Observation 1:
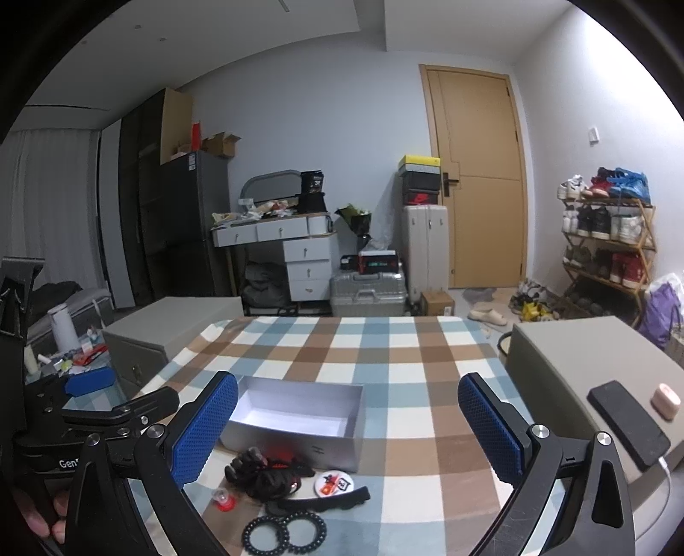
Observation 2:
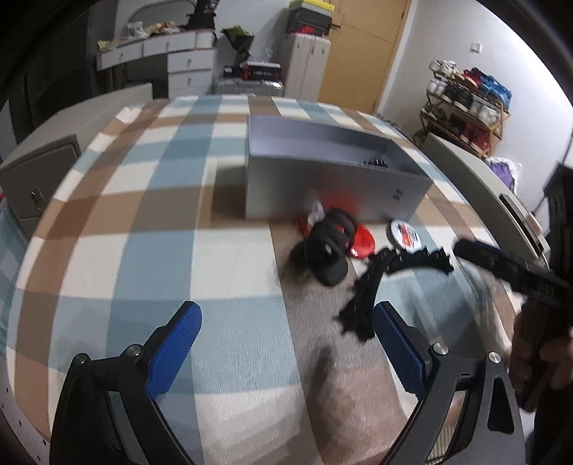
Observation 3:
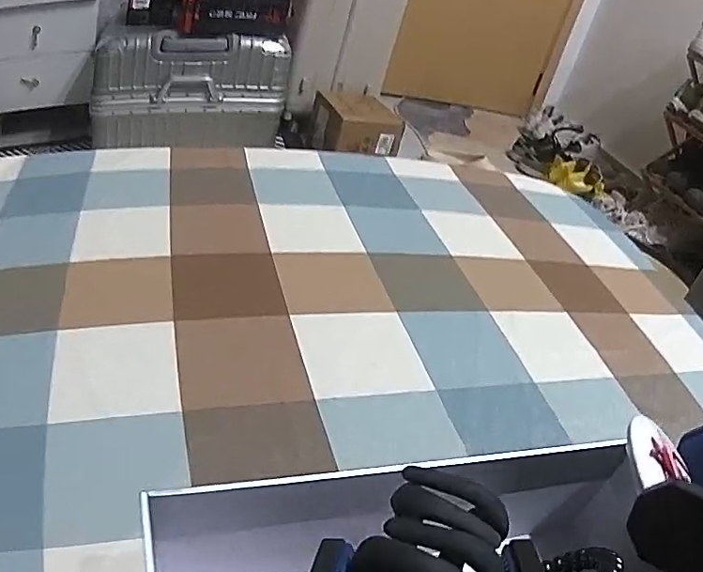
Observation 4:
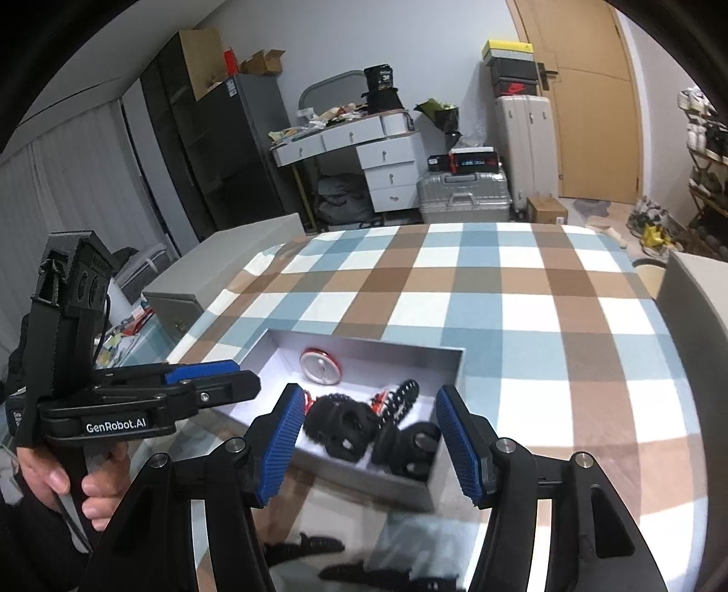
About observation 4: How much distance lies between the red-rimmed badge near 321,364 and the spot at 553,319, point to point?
244mm.
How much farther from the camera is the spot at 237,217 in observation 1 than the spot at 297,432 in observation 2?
1821mm.
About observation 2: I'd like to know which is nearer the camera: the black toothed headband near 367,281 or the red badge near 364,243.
The black toothed headband.
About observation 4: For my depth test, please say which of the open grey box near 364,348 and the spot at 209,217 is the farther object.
The spot at 209,217.
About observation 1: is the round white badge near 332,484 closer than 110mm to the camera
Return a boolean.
False
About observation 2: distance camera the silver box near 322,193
177mm.
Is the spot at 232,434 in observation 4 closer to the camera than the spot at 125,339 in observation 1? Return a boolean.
True
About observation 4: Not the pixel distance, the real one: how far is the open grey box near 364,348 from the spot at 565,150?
2152mm.
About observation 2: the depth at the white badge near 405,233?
206mm.
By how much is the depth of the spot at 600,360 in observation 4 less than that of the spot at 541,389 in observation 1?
135mm.
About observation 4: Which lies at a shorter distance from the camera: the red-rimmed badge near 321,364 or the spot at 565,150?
The red-rimmed badge near 321,364.
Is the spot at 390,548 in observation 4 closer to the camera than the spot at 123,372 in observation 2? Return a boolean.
False
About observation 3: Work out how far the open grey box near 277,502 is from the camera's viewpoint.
161mm.
